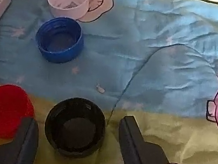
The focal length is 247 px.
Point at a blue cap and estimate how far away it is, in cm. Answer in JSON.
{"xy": [59, 40], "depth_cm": 16.5}
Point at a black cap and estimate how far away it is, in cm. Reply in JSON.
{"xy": [75, 132], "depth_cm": 12.5}
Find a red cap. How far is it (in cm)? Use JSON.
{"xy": [6, 112], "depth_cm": 13.1}
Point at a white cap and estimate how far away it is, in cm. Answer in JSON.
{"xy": [68, 2], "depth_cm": 18.1}
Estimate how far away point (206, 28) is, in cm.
15.8
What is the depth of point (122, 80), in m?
0.144
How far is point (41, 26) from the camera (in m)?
0.162
